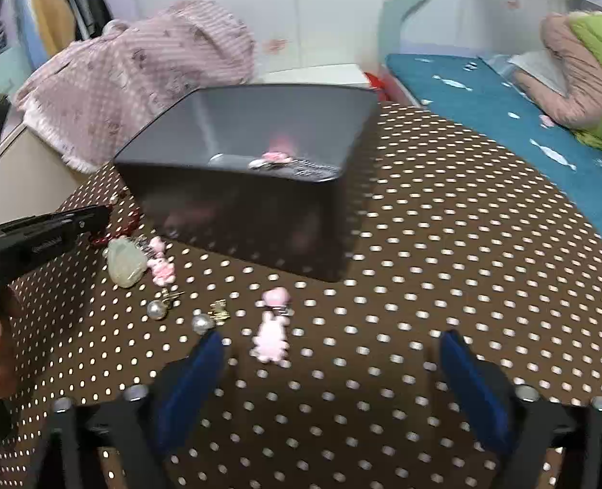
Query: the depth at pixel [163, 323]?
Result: 15.4 cm.
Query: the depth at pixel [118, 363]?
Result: 14.0 cm.
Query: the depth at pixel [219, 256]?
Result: 17.9 cm.
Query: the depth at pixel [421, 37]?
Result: 108.8 cm.
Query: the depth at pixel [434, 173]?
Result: 20.1 cm.
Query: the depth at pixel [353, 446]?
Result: 10.3 cm.
